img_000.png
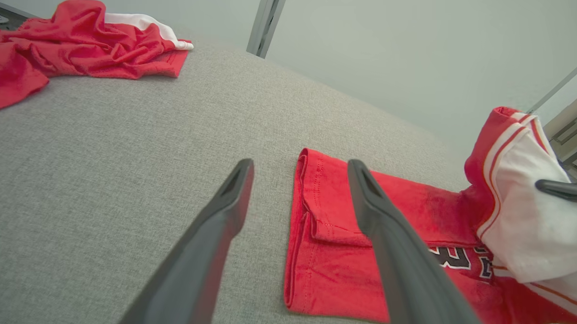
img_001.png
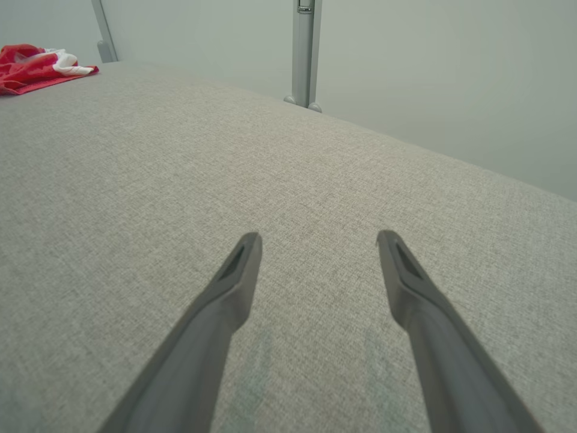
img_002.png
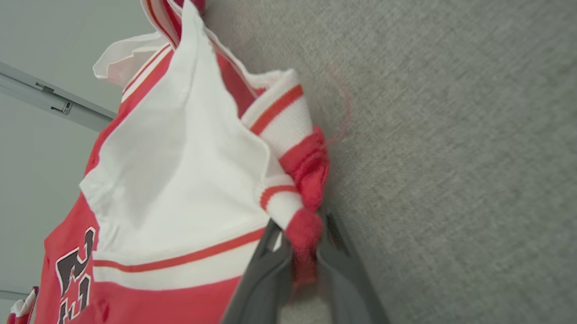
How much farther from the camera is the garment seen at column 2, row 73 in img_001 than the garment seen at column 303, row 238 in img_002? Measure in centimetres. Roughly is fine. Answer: 32 cm
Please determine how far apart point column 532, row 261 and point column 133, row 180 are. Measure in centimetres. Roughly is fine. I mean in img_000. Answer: Around 35 cm
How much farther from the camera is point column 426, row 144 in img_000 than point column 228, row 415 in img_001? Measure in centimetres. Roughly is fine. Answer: 33 cm
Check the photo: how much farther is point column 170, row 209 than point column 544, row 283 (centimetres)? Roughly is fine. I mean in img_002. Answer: Around 9 cm
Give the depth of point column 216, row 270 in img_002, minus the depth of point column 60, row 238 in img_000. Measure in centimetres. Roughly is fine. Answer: -3 cm
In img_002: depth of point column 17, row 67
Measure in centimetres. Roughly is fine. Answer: Around 64 cm
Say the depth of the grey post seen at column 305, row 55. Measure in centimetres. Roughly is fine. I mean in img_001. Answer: Around 65 cm
